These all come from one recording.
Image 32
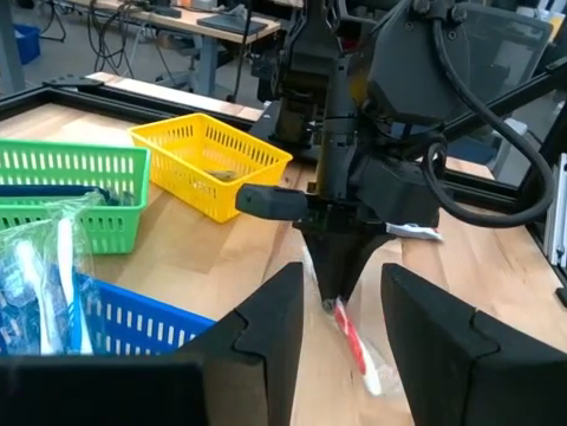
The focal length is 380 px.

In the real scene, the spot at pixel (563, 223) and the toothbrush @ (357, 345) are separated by 14.2 inches, point to point.
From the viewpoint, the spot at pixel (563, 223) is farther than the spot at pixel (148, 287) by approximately 5.8 inches.
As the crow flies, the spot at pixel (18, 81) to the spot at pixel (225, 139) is 110.7 inches.
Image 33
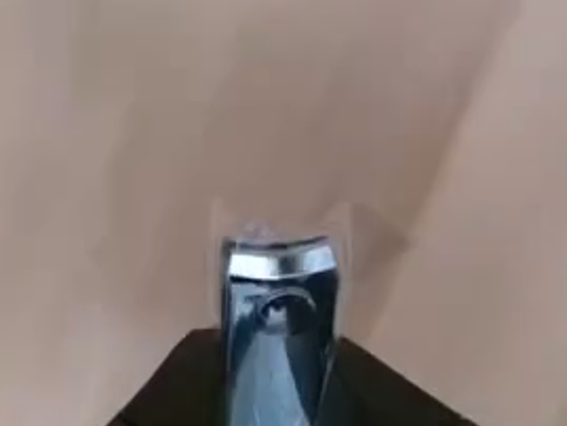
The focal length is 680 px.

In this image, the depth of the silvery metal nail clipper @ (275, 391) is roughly 3.8 inches.
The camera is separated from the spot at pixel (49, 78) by 4.5 inches.
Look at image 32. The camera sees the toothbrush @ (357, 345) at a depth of 11.6 inches.
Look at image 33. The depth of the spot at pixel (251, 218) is 5.0 inches.
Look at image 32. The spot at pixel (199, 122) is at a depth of 19.6 inches.
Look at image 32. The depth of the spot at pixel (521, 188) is 21.6 inches.
